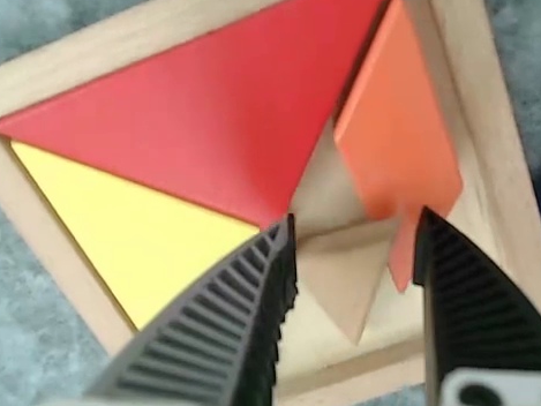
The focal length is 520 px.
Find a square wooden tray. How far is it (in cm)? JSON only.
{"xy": [485, 64], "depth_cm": 11.2}
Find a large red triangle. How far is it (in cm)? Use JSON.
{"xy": [203, 111], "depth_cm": 11.3}
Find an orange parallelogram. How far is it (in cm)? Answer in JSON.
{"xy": [398, 137], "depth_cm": 11.6}
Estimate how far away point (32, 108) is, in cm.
11.3
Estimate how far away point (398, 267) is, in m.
0.130
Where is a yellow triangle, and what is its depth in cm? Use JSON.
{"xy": [134, 238], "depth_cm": 12.7}
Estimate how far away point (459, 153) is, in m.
0.125
